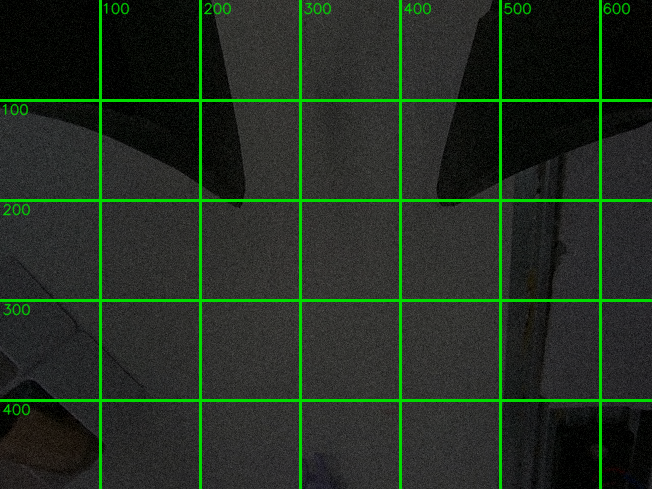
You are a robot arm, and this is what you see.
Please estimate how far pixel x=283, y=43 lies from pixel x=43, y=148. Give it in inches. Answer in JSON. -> {"result_in": 8.5}
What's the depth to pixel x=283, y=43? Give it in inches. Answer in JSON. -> {"result_in": 11.5}
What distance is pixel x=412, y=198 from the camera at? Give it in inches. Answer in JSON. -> {"result_in": 12.8}
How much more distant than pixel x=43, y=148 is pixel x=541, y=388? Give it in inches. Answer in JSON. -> {"result_in": 2.2}
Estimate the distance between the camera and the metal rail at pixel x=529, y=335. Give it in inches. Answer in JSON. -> {"result_in": 14.4}
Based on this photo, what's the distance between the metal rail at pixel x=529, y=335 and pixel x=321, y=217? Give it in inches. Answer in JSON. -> {"result_in": 8.8}
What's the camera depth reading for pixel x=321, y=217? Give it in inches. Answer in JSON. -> {"result_in": 13.1}
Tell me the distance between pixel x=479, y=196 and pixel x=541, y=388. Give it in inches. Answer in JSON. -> {"result_in": 8.1}
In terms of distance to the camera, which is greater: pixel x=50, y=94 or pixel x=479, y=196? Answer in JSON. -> {"result": "pixel x=479, y=196"}
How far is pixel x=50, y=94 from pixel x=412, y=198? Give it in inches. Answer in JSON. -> {"result_in": 11.7}
